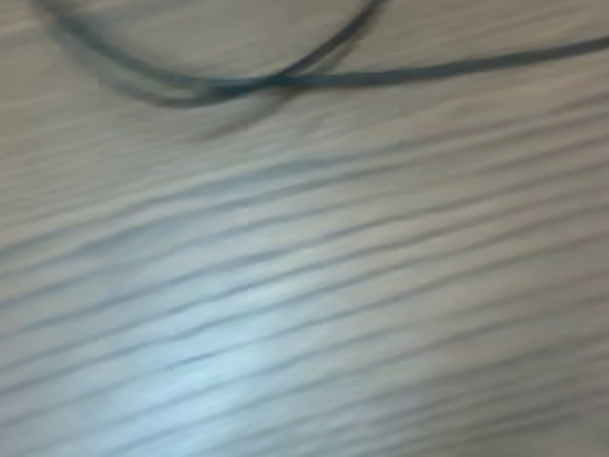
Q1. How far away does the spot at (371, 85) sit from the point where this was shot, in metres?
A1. Estimated at 0.296m.

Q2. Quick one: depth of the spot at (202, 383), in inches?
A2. It's 10.6in away.

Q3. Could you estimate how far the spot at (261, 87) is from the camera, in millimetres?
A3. The depth is 297mm.

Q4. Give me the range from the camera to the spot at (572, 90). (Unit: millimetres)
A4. The depth is 294mm.

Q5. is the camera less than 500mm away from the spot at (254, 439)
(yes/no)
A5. Yes

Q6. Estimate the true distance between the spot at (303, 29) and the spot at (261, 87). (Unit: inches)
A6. About 1.2in, straight-line.

